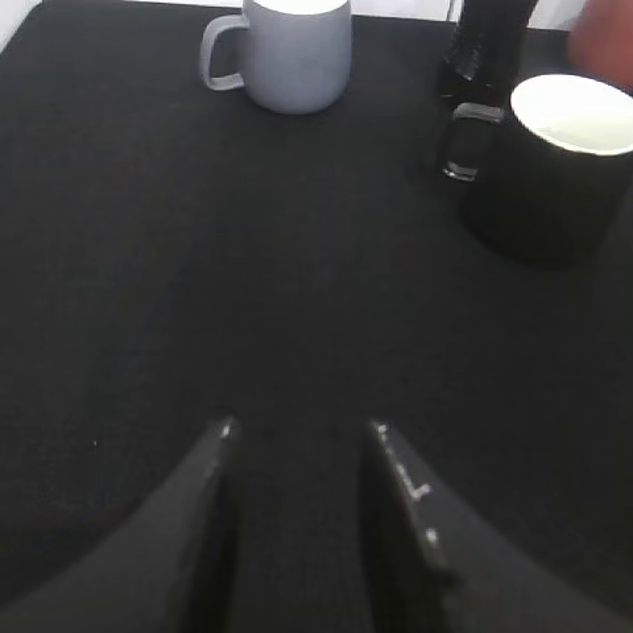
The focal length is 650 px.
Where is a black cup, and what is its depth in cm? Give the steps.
Location: (551, 181)
Edges: (495, 248), (573, 76)
Apparent size = sqrt((573 - 495)**2 + (248 - 76)**2) = 189 px
Physical size ~ 11.6 cm
Depth = focal length * physical size / apparent size = 650 * 11.6 / 189 = 39.9 cm
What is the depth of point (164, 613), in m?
0.072
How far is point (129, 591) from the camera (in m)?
0.071
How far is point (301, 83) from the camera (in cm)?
47.9
